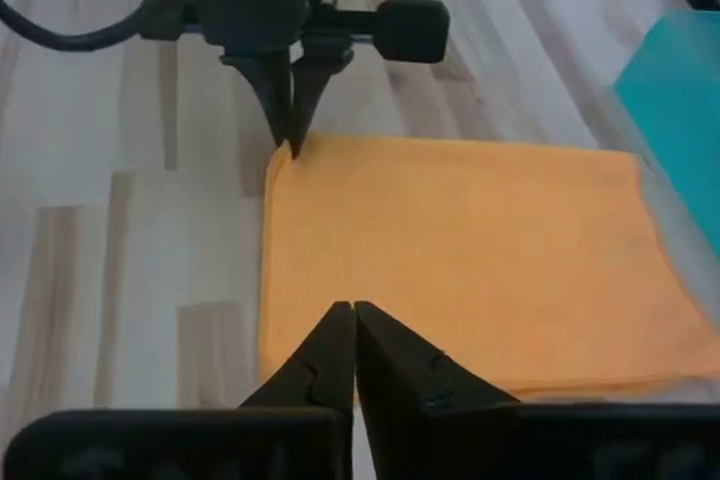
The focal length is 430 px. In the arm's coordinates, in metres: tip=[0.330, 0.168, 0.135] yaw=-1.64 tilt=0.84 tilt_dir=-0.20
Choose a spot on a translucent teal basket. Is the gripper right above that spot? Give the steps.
Translucent teal basket: at (676, 82)
Spot straight below the gripper: (290, 396)
Gap right in the picture ~ 0.311 m
Gap up in the picture ~ 0.244 m
Picture right, in the arm's axes = (cos(yaw), sin(yaw)) = (cos(-1.64), sin(-1.64)) = (-0.069, -0.998)
Picture up, in the arm's axes = (-sin(yaw), cos(yaw)) = (0.998, -0.069)
Move = gap right * picture right + gap up * picture up = 0.311 * (-0.069, -0.998) + 0.244 * (0.998, -0.069) = (0.222, -0.327) m
New position = tip + move = (0.330, 0.168) + (0.222, -0.327) = (0.552, -0.159) m
Distance to move = sqrt(0.222**2 + (-0.327)**2) = 0.395 m
Lined up (within 0.02 m)? 0.395 >= 0.02, so no
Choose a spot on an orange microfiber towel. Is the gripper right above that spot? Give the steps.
Orange microfiber towel: at (490, 238)
Spot straight below the gripper: (290, 396)
Gap right in the picture ~ 0.144 m
Gap up in the picture ~ 0.111 m
Picture right, in the arm's axes = (cos(yaw), sin(yaw)) = (cos(-1.64), sin(-1.64)) = (-0.069, -0.998)
Picture up, in the arm's axes = (-sin(yaw), cos(yaw)) = (0.998, -0.069)
Move = gap right * picture right + gap up * picture up = 0.144 * (-0.069, -0.998) + 0.111 * (0.998, -0.069) = (0.101, -0.151) m
New position = tip + move = (0.330, 0.168) + (0.101, -0.151) = (0.431, 0.017) m
Distance to move = sqrt(0.101**2 + (-0.151)**2) = 0.182 m
Lined up (within 0.02 m)? 0.182 >= 0.02, so no
